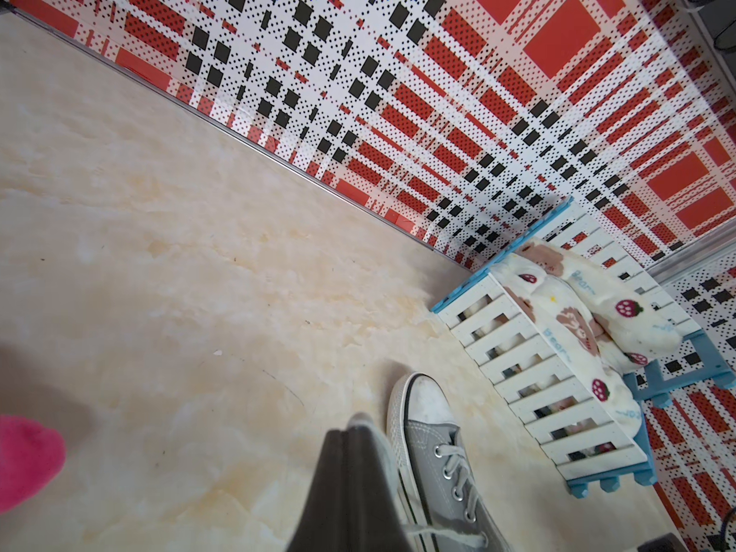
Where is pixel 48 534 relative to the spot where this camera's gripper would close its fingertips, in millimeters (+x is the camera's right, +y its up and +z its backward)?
(-158, -76, -54)

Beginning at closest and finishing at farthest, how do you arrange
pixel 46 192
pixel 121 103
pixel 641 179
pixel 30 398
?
pixel 30 398 < pixel 46 192 < pixel 121 103 < pixel 641 179

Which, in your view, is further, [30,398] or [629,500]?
[629,500]

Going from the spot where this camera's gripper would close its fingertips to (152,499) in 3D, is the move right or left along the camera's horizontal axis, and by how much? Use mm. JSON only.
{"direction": "left", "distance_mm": 125}

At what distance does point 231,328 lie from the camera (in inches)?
10.79

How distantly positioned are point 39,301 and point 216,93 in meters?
0.383

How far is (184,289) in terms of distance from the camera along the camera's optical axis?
0.267m

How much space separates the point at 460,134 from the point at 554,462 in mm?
487

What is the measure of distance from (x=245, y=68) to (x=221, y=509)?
505mm

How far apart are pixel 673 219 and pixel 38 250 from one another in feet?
3.208

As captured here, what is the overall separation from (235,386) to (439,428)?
0.192 metres

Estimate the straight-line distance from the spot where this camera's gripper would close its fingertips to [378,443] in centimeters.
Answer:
22.1

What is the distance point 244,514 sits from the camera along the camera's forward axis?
0.206 meters

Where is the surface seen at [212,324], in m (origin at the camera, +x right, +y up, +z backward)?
(-0.138, -0.040, -0.265)

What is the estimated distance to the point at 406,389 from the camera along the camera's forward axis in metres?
0.322

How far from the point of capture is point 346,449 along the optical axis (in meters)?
0.085

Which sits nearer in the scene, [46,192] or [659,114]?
[46,192]

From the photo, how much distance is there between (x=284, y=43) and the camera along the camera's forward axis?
0.428 meters

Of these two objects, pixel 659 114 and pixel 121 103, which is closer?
pixel 121 103

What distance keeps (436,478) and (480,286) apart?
25.1cm

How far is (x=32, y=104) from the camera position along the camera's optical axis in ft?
0.910

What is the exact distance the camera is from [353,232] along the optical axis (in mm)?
493

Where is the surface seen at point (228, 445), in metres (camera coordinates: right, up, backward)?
(-0.103, -0.117, -0.222)

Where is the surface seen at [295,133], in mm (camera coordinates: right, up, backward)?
(-124, 226, -514)

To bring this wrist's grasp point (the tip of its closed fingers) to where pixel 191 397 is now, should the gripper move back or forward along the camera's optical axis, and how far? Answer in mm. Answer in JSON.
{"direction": "forward", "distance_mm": 128}

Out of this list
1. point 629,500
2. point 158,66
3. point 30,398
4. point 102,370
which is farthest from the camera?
point 629,500

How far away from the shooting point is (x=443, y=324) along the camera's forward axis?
0.494 meters
